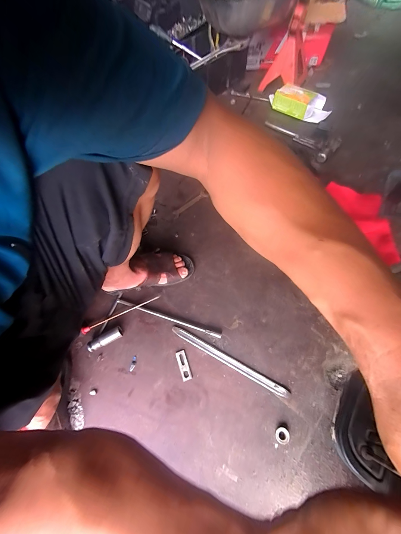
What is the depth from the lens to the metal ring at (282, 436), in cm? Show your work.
Opposite edges: (282, 426), (282, 444)
True size across the view ≈ 3.6 cm
Size in pixels = 444 − 426 = 18 px
Focal length ≈ 210 px
Distance = focal length × true size / size in pixels = 210 × 3.6 / 18 = 42.0 cm
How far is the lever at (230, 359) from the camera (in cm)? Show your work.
Opposite edges: (172, 327), (288, 396)
True size across the view ≈ 30.8 cm
Size in pixels = √((288 − 172)² + (396 − 327)²) = 135 px
Distance = focal length × true size / size in pixels = 210 × 30.8 / 135 = 47.9 cm
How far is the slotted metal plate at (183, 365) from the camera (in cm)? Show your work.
Opposite edges: (179, 350), (188, 380)
True size across the view ≈ 7.2 cm
Size in pixels = √((188 − 179)² + (380 − 350)²) = 31 px
Distance = focal length × true size / size in pixels = 210 × 7.2 / 31 = 48.8 cm
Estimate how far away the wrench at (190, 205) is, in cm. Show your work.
Opposite edges: (173, 214), (206, 192)
True size across the view ≈ 12.7 cm
Size in pixels = √((206 − 173)² + (214 − 192)²) = 40 px
Distance = focal length × true size / size in pixels = 210 × 12.7 / 40 = 66.7 cm
